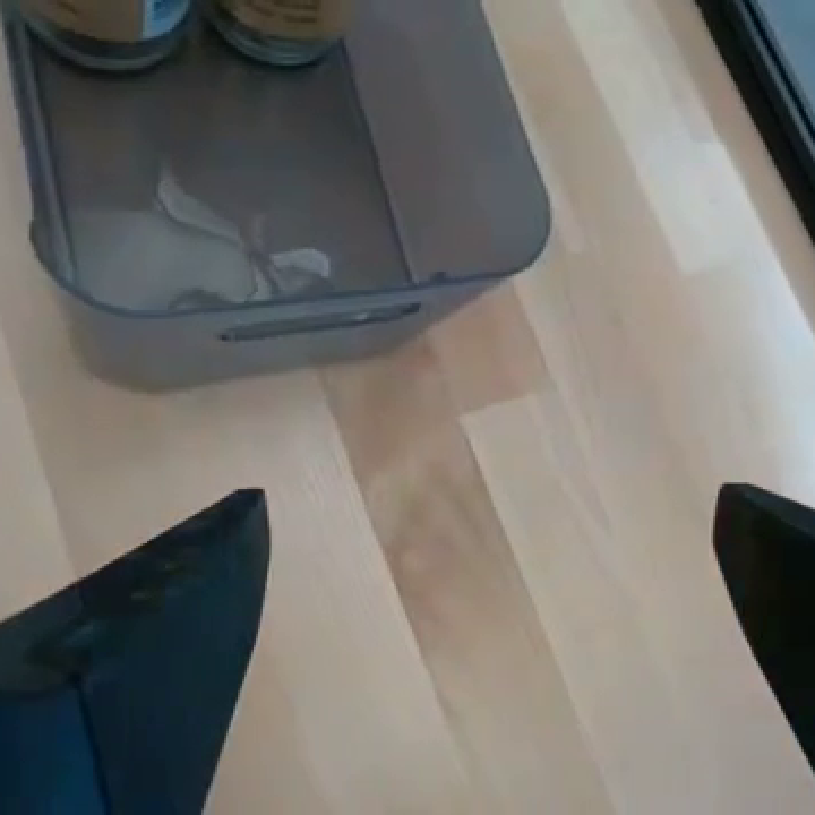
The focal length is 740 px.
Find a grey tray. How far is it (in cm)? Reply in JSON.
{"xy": [279, 211], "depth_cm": 27.5}
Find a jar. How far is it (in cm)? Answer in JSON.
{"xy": [286, 32], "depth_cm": 26.9}
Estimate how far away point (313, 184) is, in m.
0.284
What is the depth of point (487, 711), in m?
0.251
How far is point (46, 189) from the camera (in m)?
0.244
